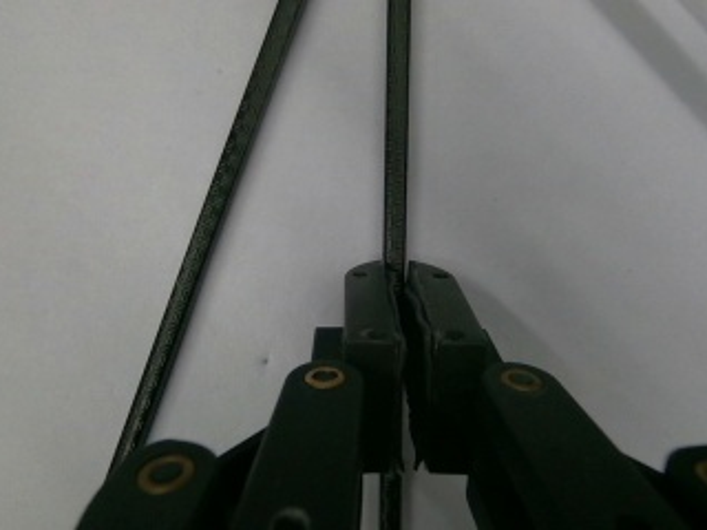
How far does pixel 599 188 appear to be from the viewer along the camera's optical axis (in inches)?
4.29

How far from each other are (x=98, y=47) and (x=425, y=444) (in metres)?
0.110

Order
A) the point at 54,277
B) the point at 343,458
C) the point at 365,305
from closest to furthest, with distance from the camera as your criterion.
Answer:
1. the point at 343,458
2. the point at 365,305
3. the point at 54,277

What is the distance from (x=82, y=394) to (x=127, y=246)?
3.4cm

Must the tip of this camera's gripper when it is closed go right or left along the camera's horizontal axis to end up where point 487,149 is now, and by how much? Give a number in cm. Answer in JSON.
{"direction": "right", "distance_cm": 2.3}

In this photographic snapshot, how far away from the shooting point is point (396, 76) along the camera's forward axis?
109 mm

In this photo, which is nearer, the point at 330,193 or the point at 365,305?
the point at 365,305

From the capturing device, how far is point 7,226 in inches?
4.17

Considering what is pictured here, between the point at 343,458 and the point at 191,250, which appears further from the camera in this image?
the point at 191,250

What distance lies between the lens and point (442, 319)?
7.6cm

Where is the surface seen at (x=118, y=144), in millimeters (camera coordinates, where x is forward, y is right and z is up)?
(108, -53, 27)

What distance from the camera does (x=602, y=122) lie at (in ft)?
0.360

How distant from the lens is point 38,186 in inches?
4.20

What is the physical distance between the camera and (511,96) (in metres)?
0.110

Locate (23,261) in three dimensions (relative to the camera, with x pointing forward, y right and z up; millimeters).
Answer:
(106, -74, 1)

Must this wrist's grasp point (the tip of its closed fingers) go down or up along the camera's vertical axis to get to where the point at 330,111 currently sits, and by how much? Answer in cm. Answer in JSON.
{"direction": "up", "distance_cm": 4.1}

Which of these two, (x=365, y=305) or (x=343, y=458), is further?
(x=365, y=305)

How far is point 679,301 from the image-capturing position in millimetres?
108

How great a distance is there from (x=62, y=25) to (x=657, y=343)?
0.502 feet

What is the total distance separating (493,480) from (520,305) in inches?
1.99

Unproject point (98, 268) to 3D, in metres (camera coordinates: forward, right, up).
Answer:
(0.106, -0.057, -0.001)

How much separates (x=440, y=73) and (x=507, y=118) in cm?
1.8

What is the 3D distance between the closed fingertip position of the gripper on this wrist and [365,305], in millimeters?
33

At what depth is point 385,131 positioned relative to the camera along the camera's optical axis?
0.357 feet

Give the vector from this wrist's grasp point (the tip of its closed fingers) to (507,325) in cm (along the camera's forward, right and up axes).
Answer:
(-0.6, 2.7, -0.7)

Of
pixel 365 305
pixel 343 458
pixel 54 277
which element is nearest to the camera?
pixel 343 458
